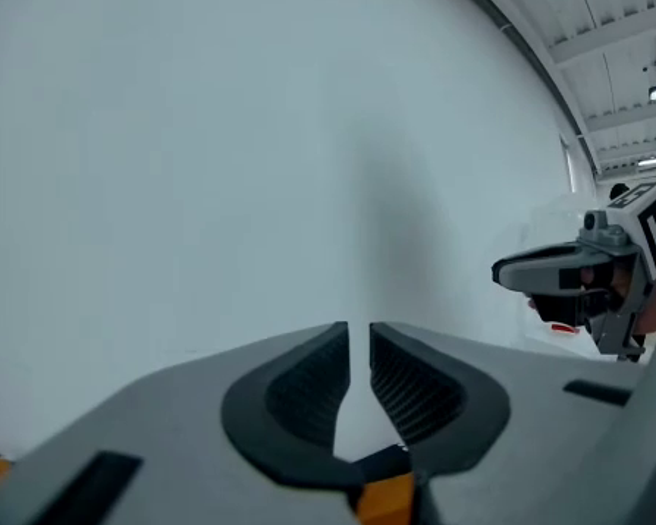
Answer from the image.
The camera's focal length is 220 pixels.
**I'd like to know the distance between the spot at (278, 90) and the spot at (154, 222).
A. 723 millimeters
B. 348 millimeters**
B

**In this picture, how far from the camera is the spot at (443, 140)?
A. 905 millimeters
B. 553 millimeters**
B

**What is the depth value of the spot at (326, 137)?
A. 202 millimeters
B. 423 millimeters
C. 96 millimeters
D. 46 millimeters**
B

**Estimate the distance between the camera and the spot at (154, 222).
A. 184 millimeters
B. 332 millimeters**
B

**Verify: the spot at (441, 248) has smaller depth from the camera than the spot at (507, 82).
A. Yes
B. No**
A

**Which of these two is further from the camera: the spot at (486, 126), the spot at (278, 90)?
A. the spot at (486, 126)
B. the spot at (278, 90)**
A

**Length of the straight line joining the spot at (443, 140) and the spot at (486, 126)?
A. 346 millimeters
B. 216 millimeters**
A

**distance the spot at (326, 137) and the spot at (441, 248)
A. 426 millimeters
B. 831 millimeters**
A

